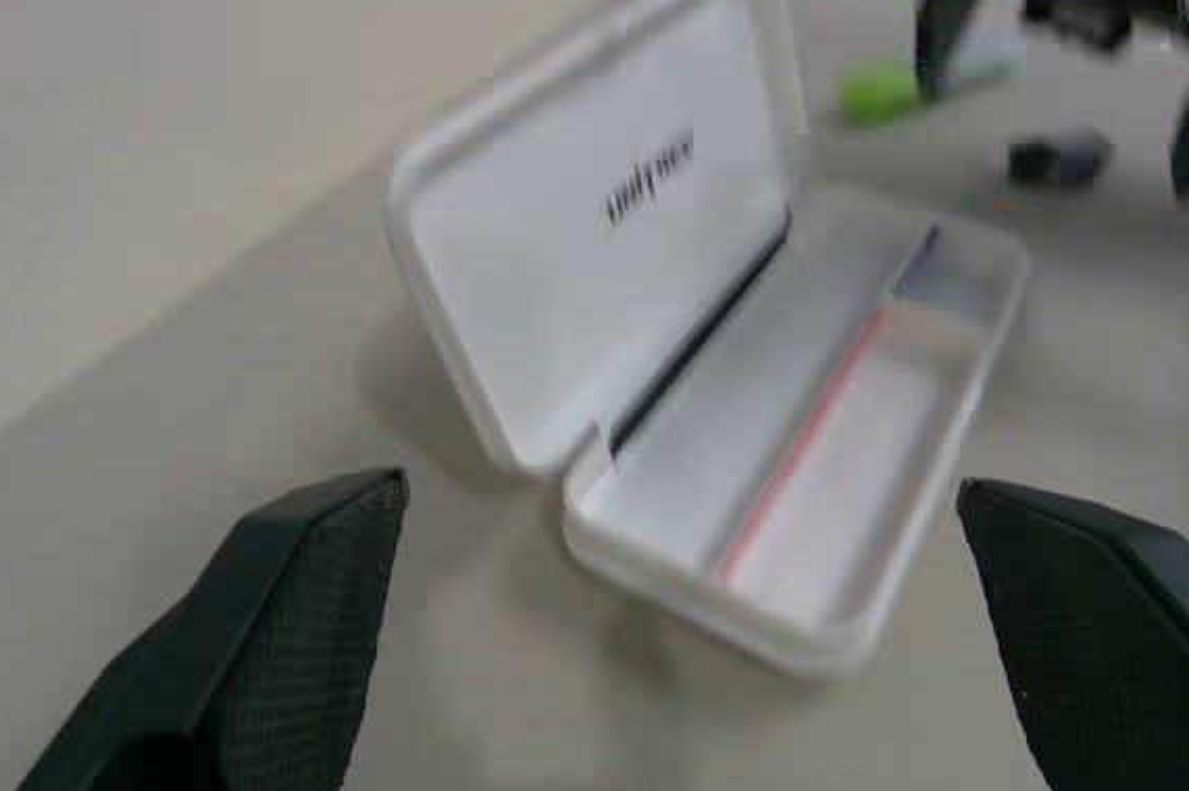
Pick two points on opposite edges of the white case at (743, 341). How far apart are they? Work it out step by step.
True size ≈ 16.0 cm
Opposite edges: (502, 78), (921, 535)
Size in pixels = √((921 − 502)² + (535 − 78)²) = 620 px
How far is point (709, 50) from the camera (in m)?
0.264
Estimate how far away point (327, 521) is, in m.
0.079
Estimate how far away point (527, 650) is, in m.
0.211
